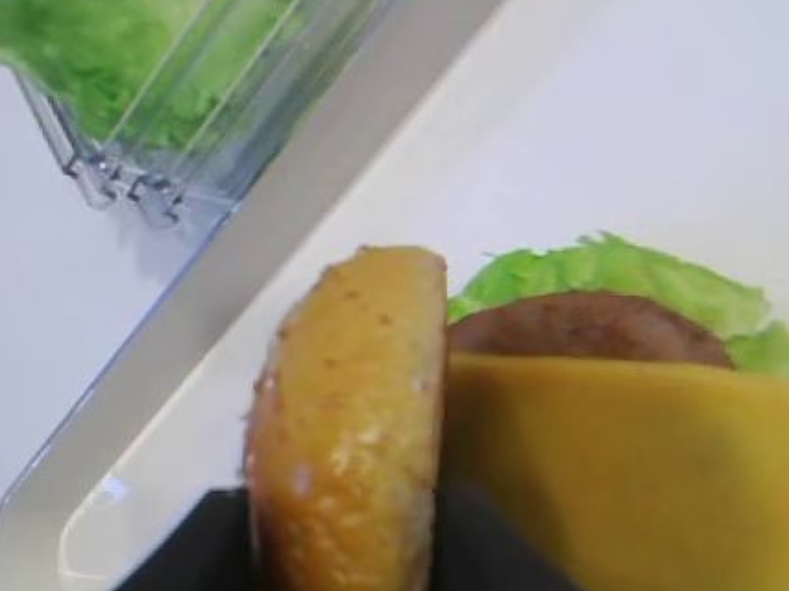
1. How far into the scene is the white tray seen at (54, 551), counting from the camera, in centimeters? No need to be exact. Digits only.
35
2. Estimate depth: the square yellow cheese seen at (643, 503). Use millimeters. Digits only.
162
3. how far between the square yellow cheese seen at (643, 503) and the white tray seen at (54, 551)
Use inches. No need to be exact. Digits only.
10
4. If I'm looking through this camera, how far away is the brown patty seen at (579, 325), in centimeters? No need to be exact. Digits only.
17
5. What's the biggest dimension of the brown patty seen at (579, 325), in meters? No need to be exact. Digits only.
0.05
